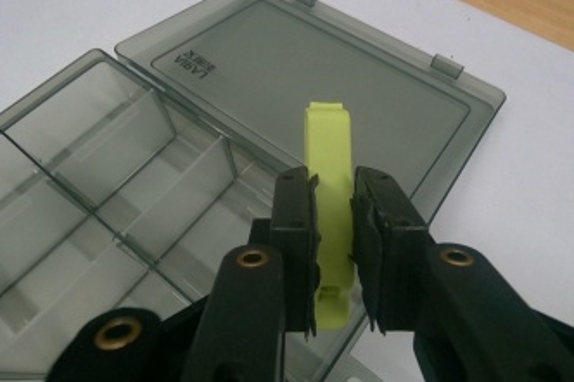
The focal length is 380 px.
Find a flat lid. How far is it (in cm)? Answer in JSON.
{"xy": [279, 71], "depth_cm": 24.4}
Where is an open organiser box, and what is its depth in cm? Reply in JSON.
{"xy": [104, 192], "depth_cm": 20.2}
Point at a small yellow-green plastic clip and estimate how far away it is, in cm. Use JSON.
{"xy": [331, 166], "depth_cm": 9.5}
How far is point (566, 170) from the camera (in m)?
0.216
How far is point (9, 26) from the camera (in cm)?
27.5
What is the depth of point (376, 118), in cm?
22.6
